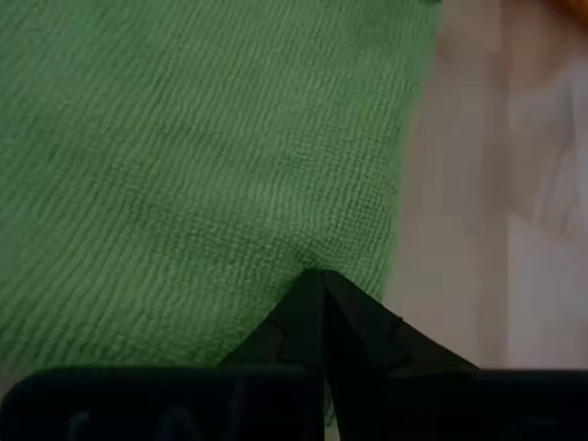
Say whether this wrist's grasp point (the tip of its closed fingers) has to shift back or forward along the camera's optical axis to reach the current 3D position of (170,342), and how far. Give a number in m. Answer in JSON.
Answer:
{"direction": "back", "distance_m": 0.020}

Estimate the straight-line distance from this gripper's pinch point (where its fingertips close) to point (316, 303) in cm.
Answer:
2.8

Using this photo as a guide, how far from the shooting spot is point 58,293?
0.084 metres

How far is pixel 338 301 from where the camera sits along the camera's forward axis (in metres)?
0.083

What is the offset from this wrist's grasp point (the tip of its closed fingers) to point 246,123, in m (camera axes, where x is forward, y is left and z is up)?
(0.004, 0.022, 0.048)

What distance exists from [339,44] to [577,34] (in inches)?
6.63

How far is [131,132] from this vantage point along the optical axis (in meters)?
0.099

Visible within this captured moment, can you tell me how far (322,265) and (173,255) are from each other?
0.040 metres

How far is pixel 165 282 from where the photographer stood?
9.3cm

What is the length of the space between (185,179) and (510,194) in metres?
0.127

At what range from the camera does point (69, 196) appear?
9.0 cm

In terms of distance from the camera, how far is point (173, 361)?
3.49 inches

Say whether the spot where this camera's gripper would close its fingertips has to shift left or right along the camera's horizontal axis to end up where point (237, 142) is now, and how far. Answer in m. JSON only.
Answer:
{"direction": "left", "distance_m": 0.024}

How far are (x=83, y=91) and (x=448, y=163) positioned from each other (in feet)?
0.397

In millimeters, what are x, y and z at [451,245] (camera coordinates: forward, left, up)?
(138, -54, -9)

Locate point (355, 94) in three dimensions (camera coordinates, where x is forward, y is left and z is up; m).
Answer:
(0.130, -0.020, 0.041)

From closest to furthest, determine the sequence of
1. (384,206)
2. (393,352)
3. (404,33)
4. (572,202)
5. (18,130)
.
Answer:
(393,352)
(18,130)
(384,206)
(404,33)
(572,202)

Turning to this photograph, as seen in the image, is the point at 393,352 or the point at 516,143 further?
the point at 516,143

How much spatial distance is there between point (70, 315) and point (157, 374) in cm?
6.1

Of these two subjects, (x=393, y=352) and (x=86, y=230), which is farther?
(x=86, y=230)

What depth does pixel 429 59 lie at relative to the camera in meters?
0.149

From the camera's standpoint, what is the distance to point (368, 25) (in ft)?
0.462

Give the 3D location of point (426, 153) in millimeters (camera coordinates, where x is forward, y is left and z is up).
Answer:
(144, -48, 24)

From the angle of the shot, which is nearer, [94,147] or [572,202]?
[94,147]

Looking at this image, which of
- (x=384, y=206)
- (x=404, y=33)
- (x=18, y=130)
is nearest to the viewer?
(x=18, y=130)

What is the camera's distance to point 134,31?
0.348 feet

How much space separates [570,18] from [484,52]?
87 millimetres
